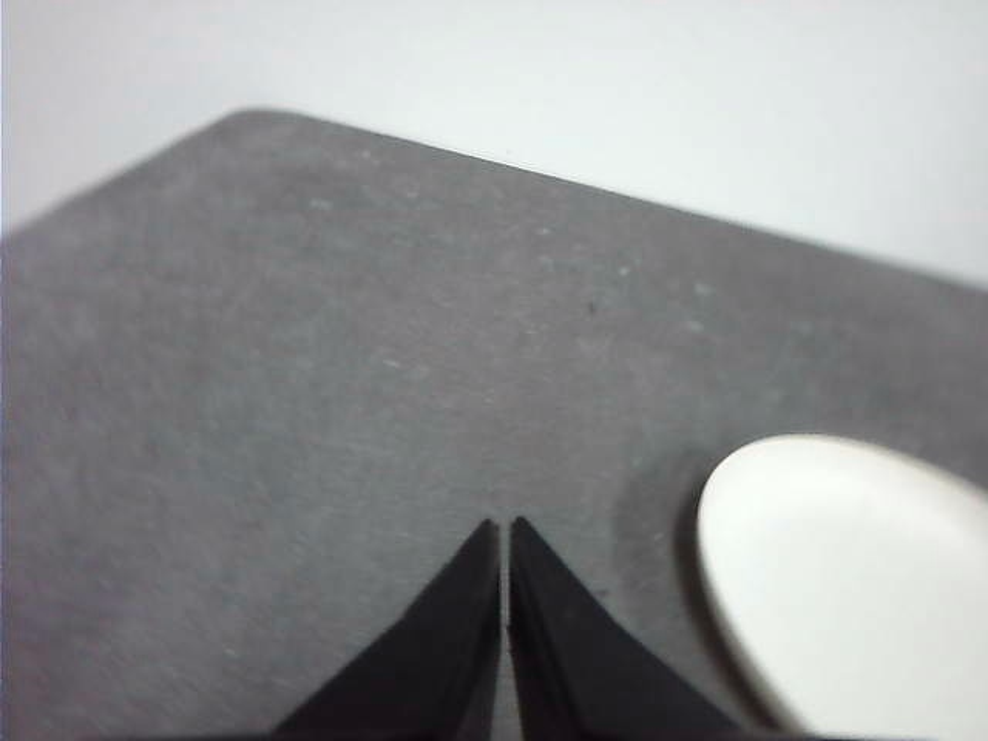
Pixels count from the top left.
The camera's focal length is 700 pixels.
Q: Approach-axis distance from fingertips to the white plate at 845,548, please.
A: I'd say 17.5 centimetres.
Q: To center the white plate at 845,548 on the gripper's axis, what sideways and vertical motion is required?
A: Move the gripper 15.8 centimetres right and 12.2 centimetres down.
